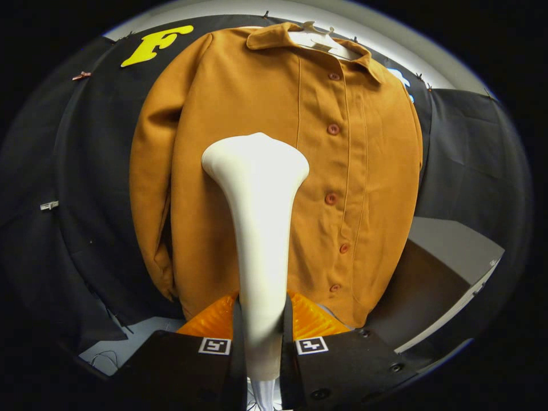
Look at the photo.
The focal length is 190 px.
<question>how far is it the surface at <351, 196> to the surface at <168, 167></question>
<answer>22.1 centimetres.</answer>
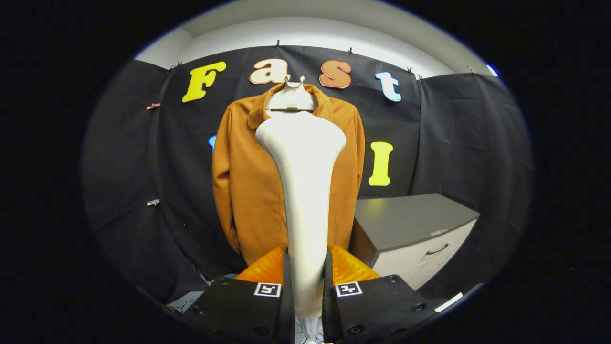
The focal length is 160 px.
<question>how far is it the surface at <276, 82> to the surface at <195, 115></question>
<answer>50.2 centimetres.</answer>
